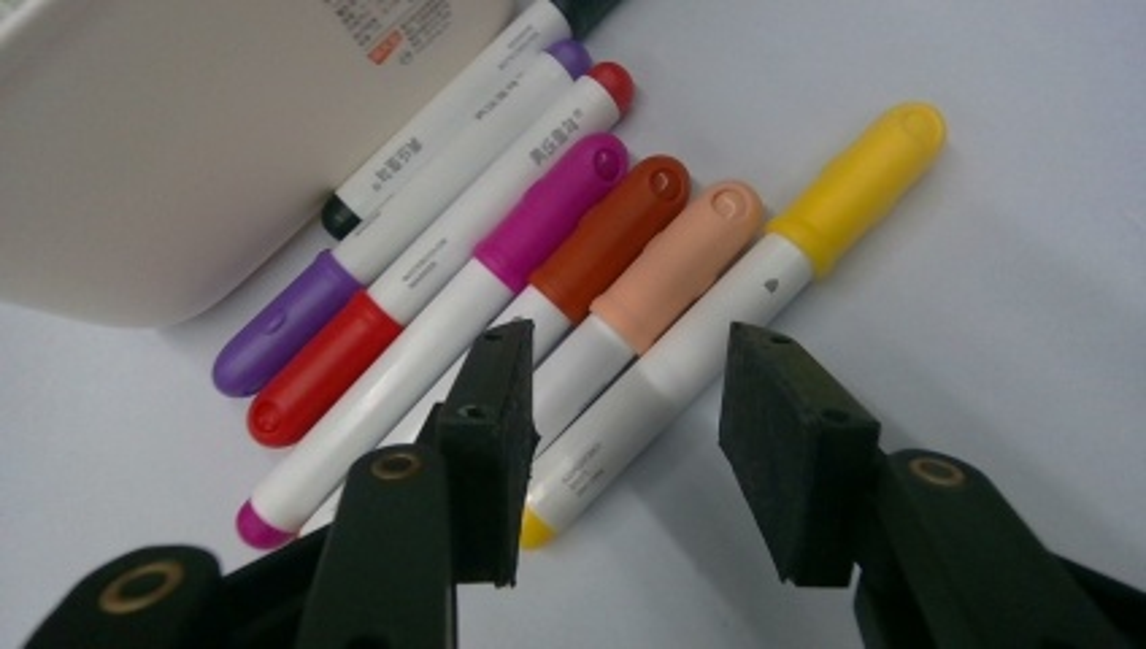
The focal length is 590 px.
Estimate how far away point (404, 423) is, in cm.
13.8
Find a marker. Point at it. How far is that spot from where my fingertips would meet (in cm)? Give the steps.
Where the fingertips would meet: pixel (618, 370), depth: about 11.2 cm
Marker: pixel (587, 174), depth: about 14.3 cm
Forward = object depth - fingertip depth = 14.3 - 11.2 = 3.1 cm
Right of the fingertips: about -0.5 cm
Down from the fingertips: about -4.6 cm
Straight-line distance = sqrt(forward^2 + right^2 + down^2) = sqrt(3.1^2 + (-0.5)^2 + (-4.6)^2) = 5.6 cm
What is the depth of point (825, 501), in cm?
7.1
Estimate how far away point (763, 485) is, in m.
0.09
